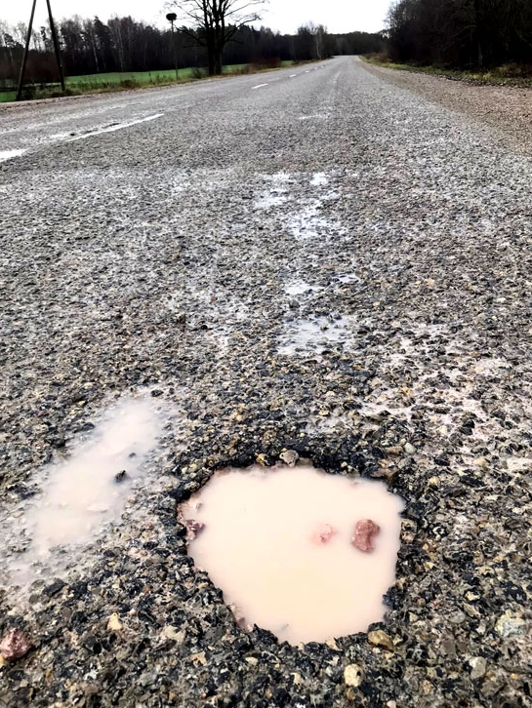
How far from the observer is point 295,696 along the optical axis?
2.63ft

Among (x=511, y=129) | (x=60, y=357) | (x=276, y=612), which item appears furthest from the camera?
(x=511, y=129)

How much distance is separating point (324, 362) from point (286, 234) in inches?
58.3

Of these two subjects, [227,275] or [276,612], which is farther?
[227,275]

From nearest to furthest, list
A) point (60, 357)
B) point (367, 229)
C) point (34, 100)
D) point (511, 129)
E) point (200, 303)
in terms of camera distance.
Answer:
point (60, 357) < point (200, 303) < point (367, 229) < point (511, 129) < point (34, 100)

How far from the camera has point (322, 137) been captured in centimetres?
632

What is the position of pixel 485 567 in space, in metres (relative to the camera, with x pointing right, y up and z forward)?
(0.43, -0.41, 0.99)

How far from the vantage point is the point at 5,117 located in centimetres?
1065

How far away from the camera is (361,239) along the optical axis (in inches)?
112

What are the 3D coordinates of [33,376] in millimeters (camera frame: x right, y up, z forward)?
(-771, -76, 1704)

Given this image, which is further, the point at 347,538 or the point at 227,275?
the point at 227,275

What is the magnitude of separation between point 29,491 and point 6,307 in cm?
122

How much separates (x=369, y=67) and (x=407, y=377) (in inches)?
1560

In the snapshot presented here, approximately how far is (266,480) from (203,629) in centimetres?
42

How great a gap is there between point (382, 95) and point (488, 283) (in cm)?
1167

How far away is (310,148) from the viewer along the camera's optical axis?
5.62m

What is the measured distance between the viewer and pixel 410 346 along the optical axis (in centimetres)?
176

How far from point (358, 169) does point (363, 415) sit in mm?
3645

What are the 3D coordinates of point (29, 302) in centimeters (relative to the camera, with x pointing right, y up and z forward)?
(-103, 22, 225)

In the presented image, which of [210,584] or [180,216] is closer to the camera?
[210,584]

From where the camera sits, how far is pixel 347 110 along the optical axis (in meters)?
9.19

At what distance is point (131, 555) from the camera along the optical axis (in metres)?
1.07

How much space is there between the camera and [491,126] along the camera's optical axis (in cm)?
671
